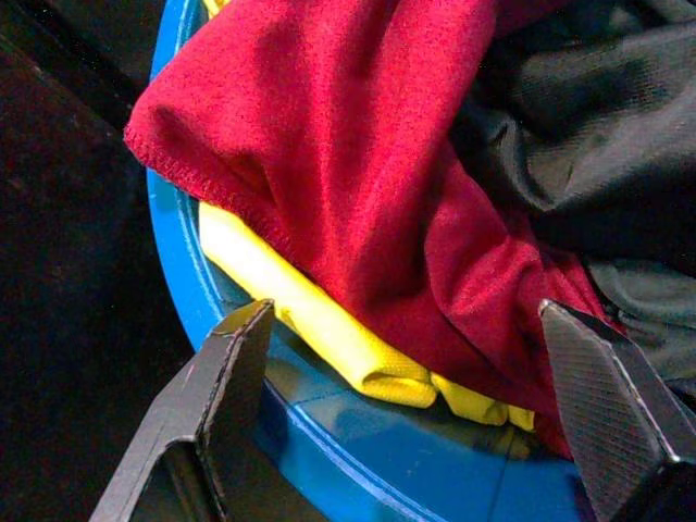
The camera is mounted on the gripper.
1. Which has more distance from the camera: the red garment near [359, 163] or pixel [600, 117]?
pixel [600, 117]
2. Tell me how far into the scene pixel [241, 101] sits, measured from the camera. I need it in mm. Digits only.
103
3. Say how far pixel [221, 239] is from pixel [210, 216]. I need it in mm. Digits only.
7
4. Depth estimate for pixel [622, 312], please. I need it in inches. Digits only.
5.6
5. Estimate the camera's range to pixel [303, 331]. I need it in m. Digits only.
0.117
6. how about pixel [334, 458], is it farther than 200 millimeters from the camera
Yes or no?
No
